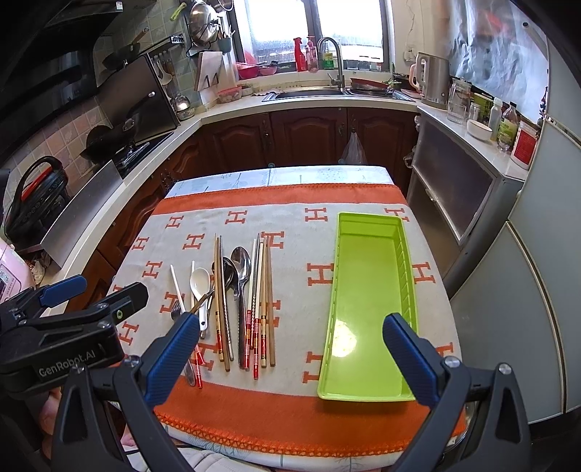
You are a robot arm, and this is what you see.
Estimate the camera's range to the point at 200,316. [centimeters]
31.2cm

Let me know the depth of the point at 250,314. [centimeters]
31.6cm

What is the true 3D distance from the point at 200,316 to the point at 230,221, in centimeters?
22.8cm

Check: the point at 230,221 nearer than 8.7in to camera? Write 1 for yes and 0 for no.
0

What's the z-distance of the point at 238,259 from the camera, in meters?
0.369m

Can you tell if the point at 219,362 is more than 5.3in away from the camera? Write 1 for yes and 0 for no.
1

